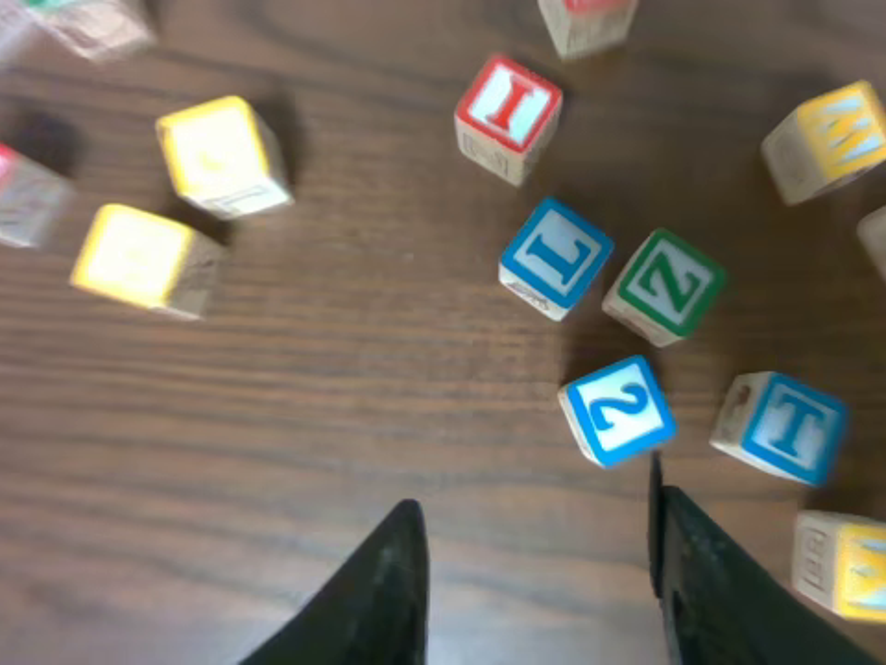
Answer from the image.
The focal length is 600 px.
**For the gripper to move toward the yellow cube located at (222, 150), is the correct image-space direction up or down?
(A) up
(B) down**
(A) up

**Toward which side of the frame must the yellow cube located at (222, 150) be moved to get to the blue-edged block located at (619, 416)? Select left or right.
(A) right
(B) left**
(A) right

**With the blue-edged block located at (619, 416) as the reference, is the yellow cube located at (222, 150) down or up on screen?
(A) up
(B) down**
(A) up

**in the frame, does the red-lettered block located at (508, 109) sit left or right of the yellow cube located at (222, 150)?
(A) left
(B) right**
(B) right

